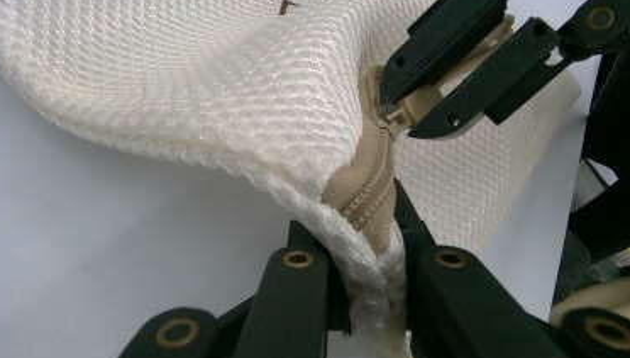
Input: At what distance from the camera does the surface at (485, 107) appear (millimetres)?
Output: about 89 millimeters
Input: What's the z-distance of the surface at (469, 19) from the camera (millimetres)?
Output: about 88 millimeters
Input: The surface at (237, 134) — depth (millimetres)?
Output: about 77 millimeters
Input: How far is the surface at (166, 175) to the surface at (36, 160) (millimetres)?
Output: about 35 millimeters
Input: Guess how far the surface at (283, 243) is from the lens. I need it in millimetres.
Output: about 113 millimeters
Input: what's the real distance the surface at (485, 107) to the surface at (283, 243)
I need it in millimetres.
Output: about 67 millimeters
